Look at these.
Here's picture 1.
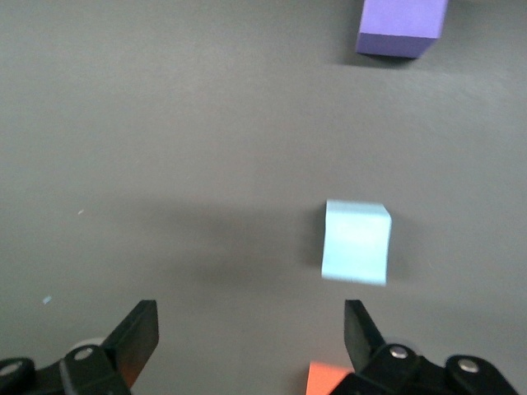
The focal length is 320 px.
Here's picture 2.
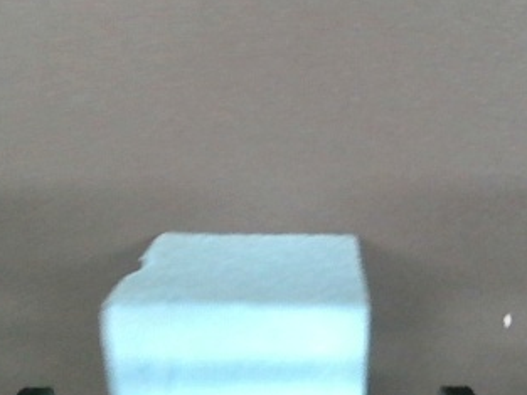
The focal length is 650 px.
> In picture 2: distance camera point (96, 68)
roughly 184 mm
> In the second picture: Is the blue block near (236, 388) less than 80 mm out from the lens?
no
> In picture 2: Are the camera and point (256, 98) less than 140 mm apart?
no
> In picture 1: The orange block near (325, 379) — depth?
roughly 360 mm
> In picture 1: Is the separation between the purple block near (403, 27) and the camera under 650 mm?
yes
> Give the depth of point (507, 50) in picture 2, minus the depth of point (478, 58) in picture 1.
-120 mm
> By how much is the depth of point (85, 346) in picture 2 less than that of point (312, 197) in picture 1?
150 mm
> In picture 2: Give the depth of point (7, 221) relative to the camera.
roughly 195 mm
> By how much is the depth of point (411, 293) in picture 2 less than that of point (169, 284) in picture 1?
215 mm
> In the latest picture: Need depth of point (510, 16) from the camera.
roughly 176 mm
